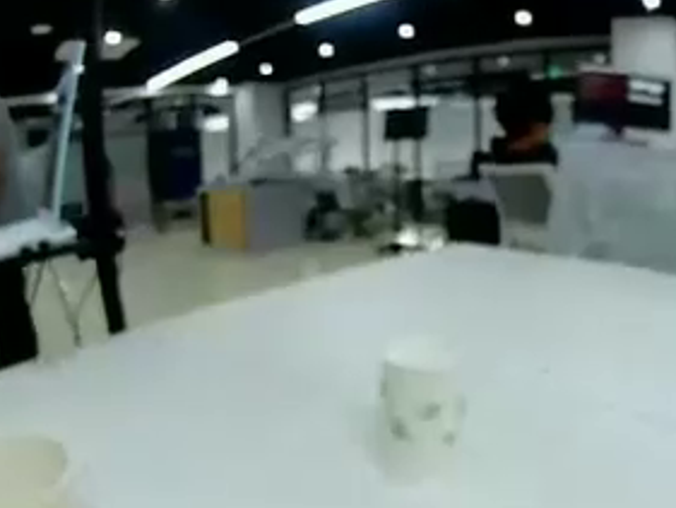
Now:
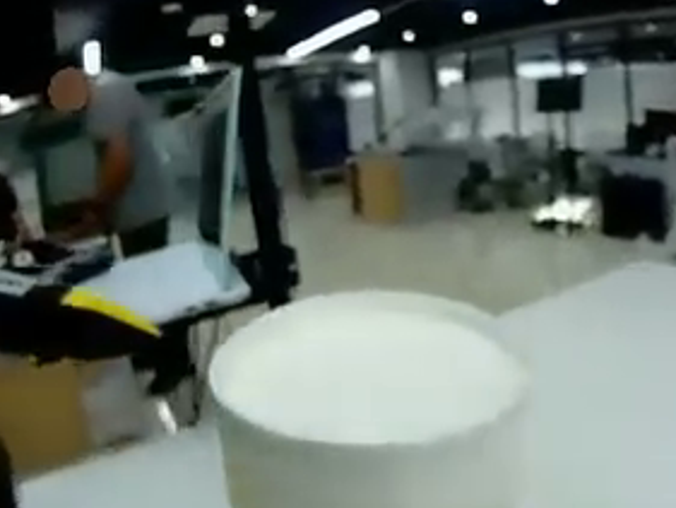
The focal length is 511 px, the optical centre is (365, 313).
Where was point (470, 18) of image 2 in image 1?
[326, 50]
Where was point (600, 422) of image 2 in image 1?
[388, 340]
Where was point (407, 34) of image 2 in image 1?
[265, 67]
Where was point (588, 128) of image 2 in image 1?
[436, 158]
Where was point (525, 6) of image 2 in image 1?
[381, 39]
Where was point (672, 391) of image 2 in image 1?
[463, 319]
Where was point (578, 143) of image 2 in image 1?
[425, 173]
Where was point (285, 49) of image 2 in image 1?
[145, 80]
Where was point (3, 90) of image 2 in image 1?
out of view
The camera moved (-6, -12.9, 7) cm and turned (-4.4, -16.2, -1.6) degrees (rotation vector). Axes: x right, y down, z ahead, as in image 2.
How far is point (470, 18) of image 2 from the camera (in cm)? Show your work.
In image 1: (326, 50)
Lens distortion: too large to triangulate
Depth by eye ≈ 502.2 cm
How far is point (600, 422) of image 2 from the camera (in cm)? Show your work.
In image 1: (388, 340)
Lens distortion: too large to triangulate
Depth by eye ≈ 50.4 cm
